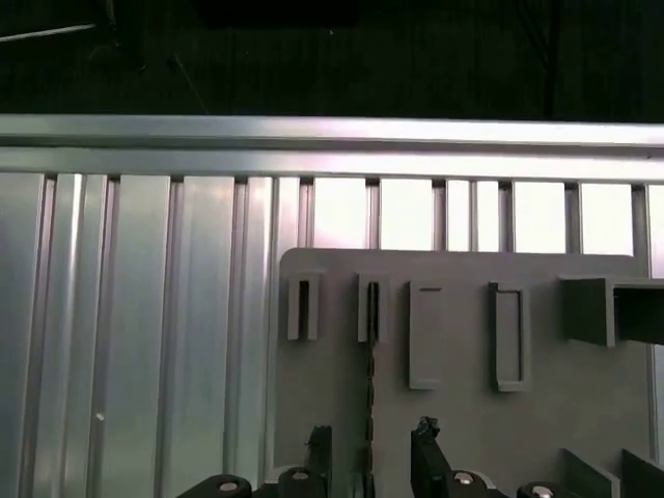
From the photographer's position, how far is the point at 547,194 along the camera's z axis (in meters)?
0.245

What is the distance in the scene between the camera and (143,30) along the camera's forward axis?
1.058 m

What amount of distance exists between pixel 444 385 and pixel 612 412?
3.80 inches

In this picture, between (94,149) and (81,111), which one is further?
(81,111)

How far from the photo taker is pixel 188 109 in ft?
3.431

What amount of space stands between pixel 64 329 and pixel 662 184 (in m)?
0.369

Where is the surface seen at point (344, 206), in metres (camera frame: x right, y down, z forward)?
(0.008, -0.028, 0.245)

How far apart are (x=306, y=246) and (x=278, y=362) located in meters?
0.069

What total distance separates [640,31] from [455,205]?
48.04 inches

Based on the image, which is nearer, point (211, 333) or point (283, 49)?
point (211, 333)

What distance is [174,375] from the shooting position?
240 millimetres

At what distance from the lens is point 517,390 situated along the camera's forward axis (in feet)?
0.720

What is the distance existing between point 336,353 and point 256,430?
6.6 cm

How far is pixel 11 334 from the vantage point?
0.790 ft

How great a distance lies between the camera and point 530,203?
245 millimetres

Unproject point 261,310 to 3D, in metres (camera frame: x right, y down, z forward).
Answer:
(-0.041, 0.034, 0.242)

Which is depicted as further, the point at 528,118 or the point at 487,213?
the point at 528,118

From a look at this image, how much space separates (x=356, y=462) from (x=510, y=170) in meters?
0.193

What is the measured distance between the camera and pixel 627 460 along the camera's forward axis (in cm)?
22.3

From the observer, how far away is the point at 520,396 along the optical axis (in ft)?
0.758

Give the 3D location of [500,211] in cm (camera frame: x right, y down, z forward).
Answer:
(10.1, -2.5, 24.6)
